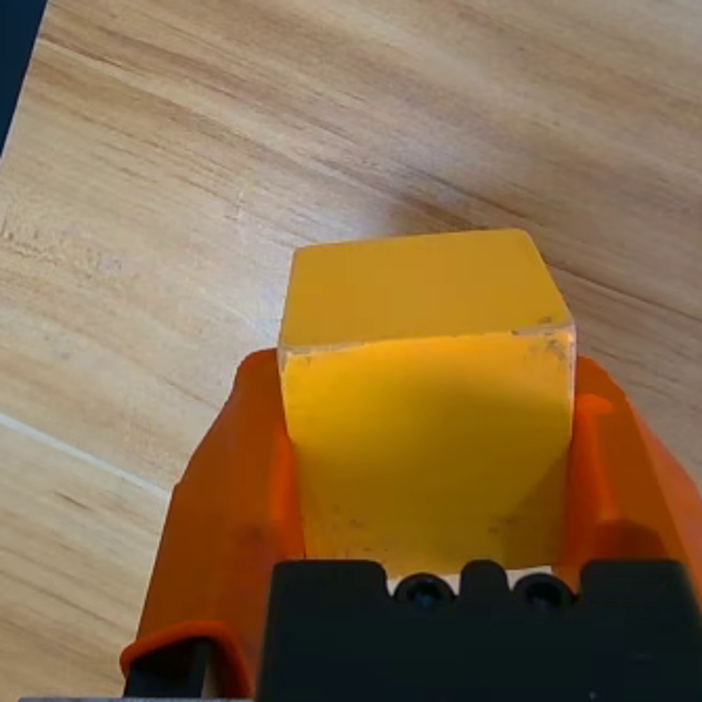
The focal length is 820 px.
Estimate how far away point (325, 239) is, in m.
0.195
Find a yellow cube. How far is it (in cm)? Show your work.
Position in the image: (428, 344)
Endpoints: (285, 412), (572, 394)
Apparent span = √((572 − 285)² + (412 − 394)²) = 288 px
True span ≈ 4.0 cm
Distance from the camera = focal length × true span / apparent span = 820 × 4.0 / 288 = 11.4 cm
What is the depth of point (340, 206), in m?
0.193
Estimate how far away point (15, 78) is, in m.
0.197
